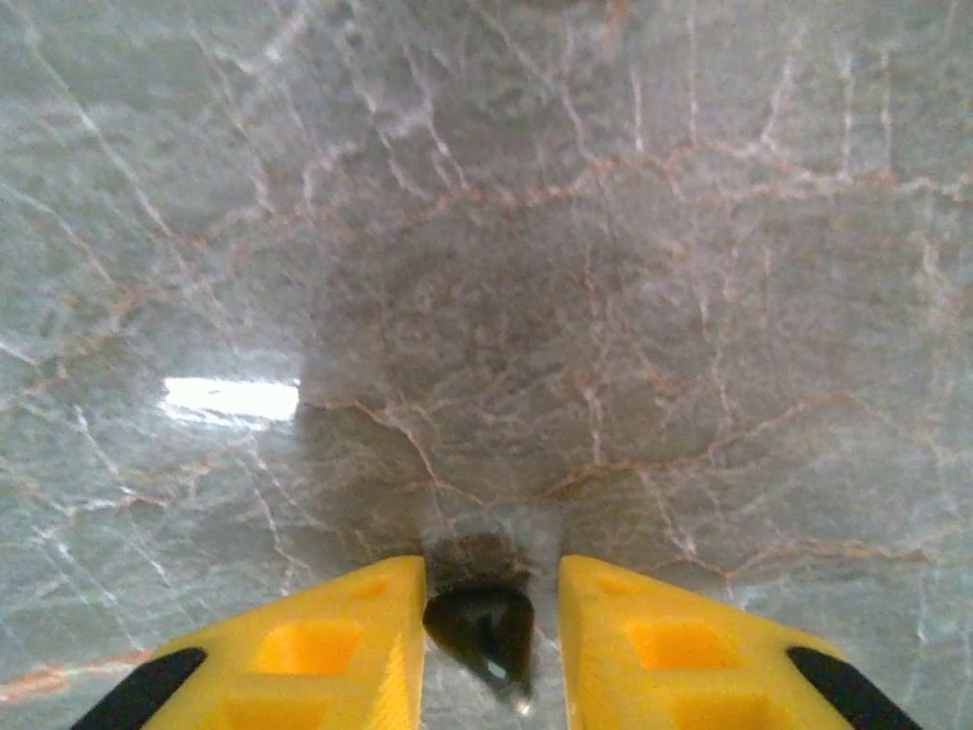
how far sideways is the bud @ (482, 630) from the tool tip Close to 0.2 centimeters to the left.
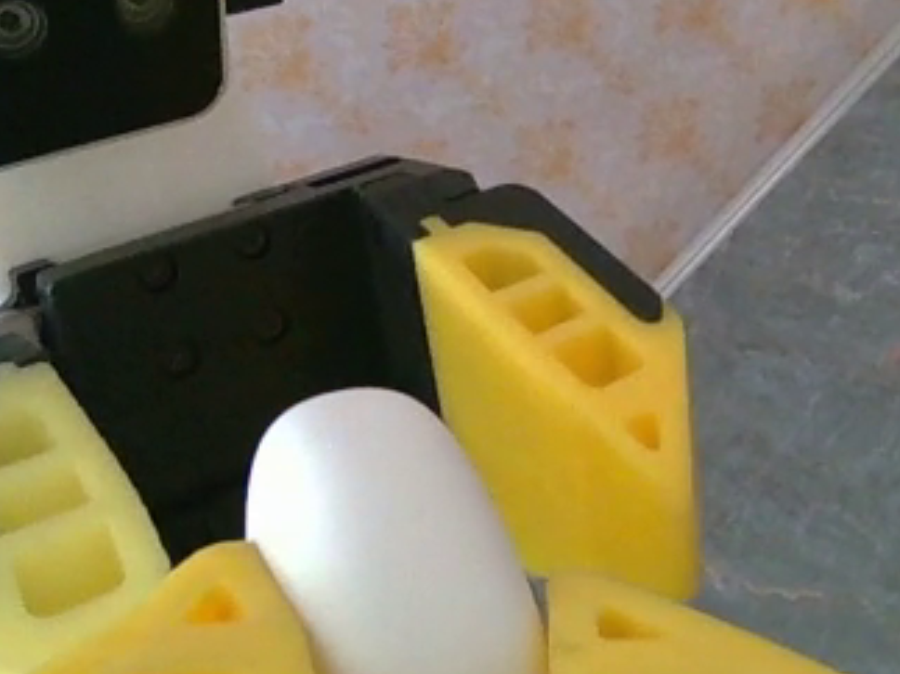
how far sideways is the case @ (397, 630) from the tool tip Close to 0.4 centimeters to the left.
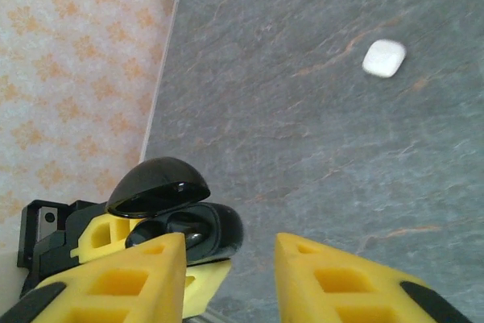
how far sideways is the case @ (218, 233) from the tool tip Close to 0.4 centimeters to the left.
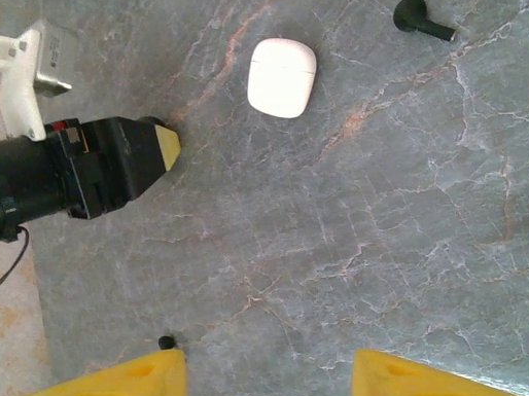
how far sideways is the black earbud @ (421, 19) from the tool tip Close to 7.5 centimeters to the right.
